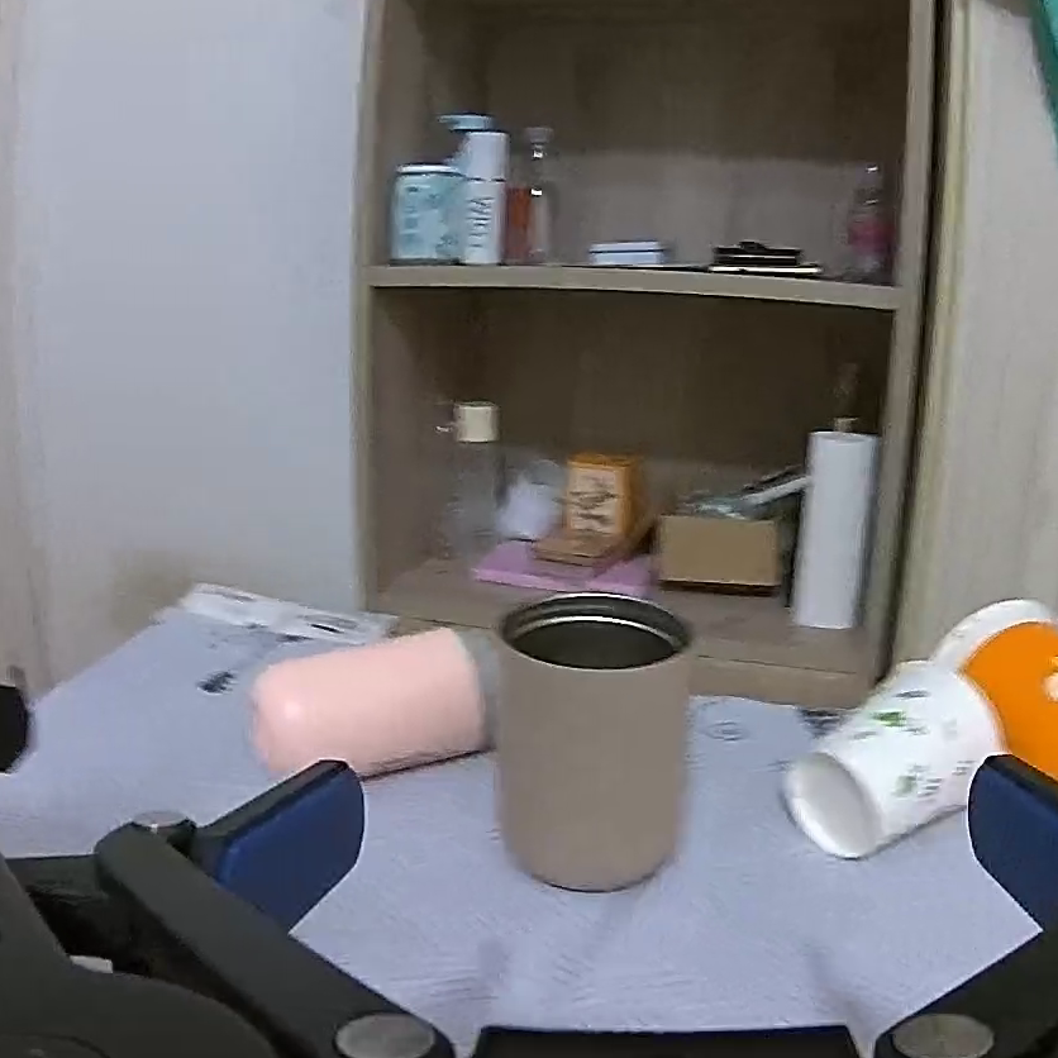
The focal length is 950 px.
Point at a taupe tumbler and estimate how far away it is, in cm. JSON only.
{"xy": [595, 742], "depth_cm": 33.3}
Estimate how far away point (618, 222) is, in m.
1.00
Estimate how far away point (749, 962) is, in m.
0.32
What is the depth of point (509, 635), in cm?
35.8
